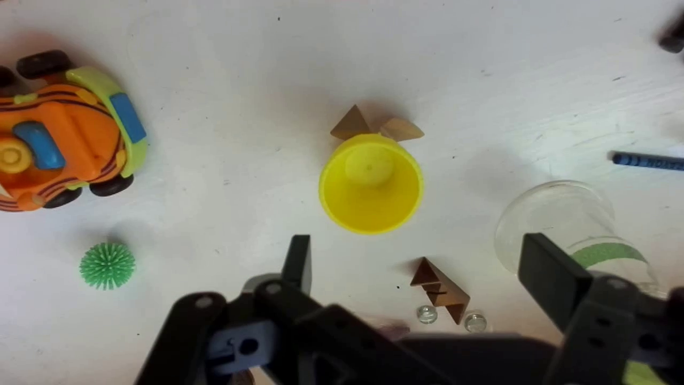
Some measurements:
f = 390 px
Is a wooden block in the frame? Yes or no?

Yes.

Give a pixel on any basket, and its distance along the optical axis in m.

I can't tell, because I don't see any basket.

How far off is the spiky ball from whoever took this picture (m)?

0.313 m.

